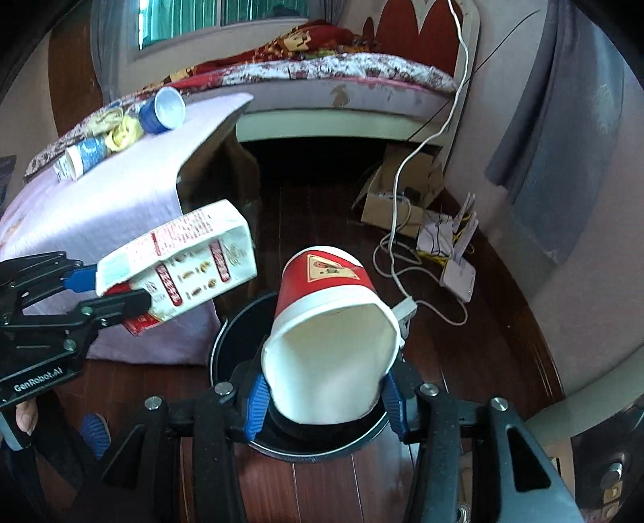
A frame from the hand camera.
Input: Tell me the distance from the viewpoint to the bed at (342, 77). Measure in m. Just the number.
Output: 0.573
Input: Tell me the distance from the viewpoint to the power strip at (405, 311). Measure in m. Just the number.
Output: 0.539
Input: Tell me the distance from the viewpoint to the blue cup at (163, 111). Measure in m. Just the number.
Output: 0.276
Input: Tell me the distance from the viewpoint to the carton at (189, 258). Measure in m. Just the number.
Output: 0.138
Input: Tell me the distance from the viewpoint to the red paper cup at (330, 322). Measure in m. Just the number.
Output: 0.090
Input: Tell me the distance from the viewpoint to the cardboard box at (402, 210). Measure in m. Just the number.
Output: 0.752
